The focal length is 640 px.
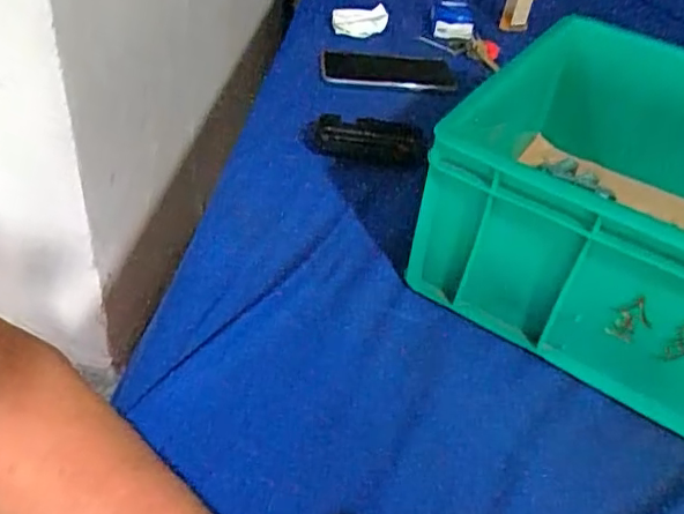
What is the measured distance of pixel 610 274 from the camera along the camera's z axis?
415 mm

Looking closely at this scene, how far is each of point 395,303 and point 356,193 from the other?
13.1 centimetres

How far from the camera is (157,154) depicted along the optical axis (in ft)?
4.400

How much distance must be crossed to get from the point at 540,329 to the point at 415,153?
0.225 m

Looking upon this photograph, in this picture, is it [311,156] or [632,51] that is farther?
[311,156]

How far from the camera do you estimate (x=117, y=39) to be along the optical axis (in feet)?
3.615

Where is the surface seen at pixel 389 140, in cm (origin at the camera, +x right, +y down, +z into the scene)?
(4.8, -11.8, 64.0)

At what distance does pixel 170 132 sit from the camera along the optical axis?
1.337 metres

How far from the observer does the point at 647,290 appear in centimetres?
40.8

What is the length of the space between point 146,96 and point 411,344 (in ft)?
3.145

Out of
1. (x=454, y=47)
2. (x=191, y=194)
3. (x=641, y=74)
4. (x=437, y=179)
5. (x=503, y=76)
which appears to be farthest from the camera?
(x=191, y=194)

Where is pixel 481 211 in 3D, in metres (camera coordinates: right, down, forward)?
(0.096, -0.032, 0.444)

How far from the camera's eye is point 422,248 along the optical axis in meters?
0.493

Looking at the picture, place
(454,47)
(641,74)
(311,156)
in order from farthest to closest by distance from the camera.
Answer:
1. (454,47)
2. (311,156)
3. (641,74)

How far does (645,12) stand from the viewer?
1.351 meters

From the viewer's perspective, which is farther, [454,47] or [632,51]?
[454,47]

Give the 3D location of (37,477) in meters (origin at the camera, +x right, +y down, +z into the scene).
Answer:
(-0.148, 0.107, 0.314)

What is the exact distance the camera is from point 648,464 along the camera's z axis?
42.6 centimetres

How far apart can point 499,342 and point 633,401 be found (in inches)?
3.79

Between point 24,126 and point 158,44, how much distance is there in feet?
1.204

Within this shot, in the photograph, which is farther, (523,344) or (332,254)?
(332,254)

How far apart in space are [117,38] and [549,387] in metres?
0.962
